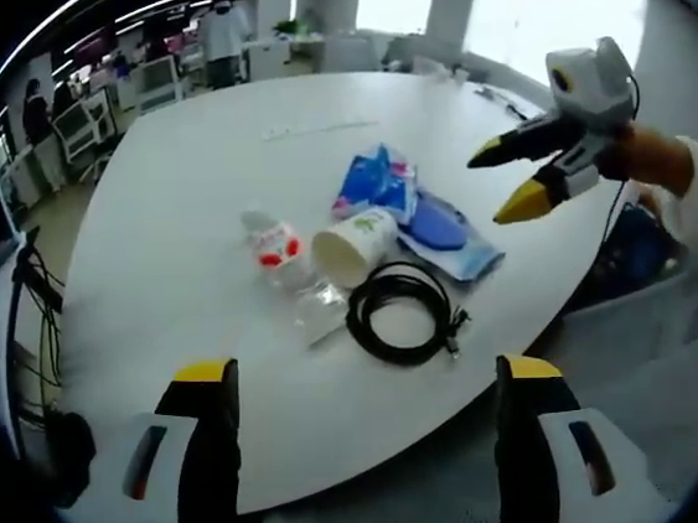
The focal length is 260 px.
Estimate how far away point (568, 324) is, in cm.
26.7
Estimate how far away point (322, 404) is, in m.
0.210
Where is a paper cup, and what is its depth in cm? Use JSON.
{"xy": [349, 248], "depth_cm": 25.2}
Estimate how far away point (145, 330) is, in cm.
22.3
